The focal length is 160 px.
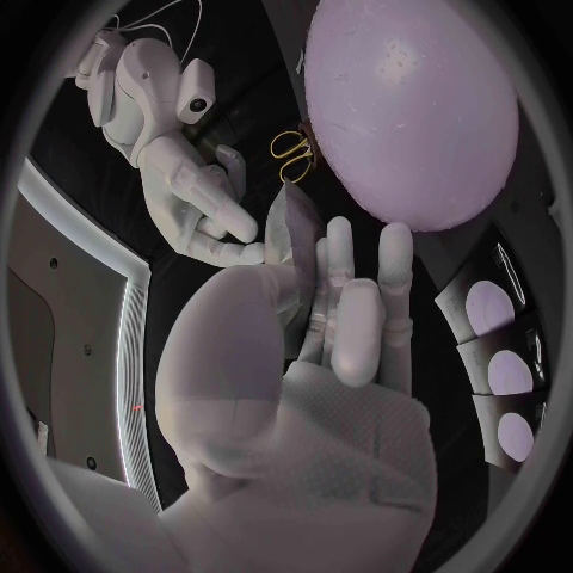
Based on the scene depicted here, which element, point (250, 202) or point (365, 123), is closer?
point (365, 123)

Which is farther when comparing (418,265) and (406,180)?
(418,265)

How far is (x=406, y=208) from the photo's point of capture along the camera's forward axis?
0.248ft

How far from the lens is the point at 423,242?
0.214 metres

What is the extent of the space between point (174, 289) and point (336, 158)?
4.258 feet

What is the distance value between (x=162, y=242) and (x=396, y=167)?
68.33 inches

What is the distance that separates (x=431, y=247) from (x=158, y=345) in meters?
1.519

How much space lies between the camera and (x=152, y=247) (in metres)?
1.242

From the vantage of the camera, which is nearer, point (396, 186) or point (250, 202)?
point (396, 186)

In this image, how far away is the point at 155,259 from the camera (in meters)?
1.318

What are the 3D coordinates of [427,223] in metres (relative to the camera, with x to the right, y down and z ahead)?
(0.089, -0.033, 0.077)

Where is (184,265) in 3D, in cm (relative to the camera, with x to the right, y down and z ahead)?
(-77.3, -13.5, 105.5)

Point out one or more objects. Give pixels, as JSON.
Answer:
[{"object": "packet", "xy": [290, 228]}, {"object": "scissors", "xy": [293, 146]}]

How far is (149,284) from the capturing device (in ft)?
4.144

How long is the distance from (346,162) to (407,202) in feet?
0.133

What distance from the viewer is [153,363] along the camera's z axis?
0.957m

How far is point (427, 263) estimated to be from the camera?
0.219 m

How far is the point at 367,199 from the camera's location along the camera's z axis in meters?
0.094
